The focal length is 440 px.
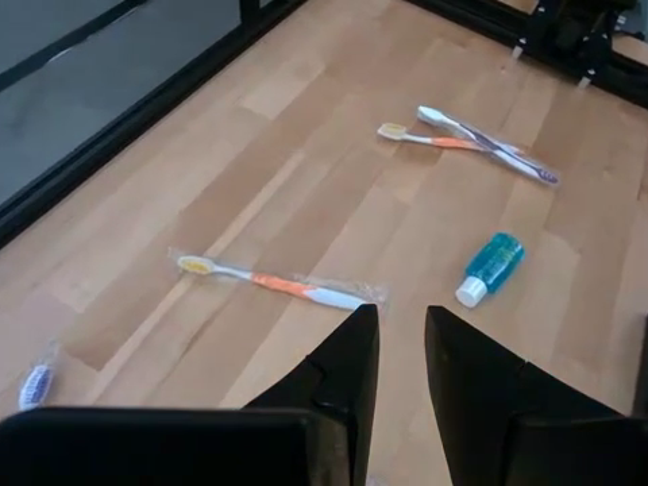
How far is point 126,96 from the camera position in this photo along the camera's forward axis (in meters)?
1.77

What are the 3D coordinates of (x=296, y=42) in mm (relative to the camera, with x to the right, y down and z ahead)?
(-37, -275, 606)

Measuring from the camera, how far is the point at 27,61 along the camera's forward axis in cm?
182.7

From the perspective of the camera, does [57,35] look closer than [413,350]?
No

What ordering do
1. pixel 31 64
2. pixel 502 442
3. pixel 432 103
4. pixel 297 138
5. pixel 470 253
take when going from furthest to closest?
pixel 31 64 → pixel 432 103 → pixel 297 138 → pixel 470 253 → pixel 502 442

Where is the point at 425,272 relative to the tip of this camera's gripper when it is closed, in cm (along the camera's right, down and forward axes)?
(8.5, 0.9, 32.7)

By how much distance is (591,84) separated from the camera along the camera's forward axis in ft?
2.05

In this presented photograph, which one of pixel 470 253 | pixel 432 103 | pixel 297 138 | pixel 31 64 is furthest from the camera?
pixel 31 64

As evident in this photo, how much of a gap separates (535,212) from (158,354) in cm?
41.8

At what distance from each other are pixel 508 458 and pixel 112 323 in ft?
1.27

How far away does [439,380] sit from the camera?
89mm

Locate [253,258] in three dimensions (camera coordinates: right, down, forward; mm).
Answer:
(-67, 15, 427)

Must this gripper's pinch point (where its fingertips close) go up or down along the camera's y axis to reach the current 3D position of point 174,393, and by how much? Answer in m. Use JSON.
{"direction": "down", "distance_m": 0.101}

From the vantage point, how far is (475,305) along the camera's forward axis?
0.42m

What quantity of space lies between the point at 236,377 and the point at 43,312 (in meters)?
0.17

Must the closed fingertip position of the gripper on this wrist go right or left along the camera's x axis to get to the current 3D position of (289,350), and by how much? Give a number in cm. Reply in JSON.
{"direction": "left", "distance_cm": 4.8}

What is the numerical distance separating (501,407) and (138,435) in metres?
0.05

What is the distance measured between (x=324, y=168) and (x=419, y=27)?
32.6 cm

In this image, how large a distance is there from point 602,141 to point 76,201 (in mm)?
639

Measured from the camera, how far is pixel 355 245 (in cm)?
44.4

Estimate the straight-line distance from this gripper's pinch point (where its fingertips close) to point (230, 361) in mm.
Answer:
295

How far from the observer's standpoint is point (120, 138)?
475 mm

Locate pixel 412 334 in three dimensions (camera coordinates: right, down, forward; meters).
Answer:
(0.083, 0.085, 0.399)

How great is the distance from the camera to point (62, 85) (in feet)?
5.81

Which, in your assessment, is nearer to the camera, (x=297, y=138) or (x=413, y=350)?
(x=413, y=350)

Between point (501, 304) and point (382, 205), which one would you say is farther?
point (382, 205)

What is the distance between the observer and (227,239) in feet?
1.43
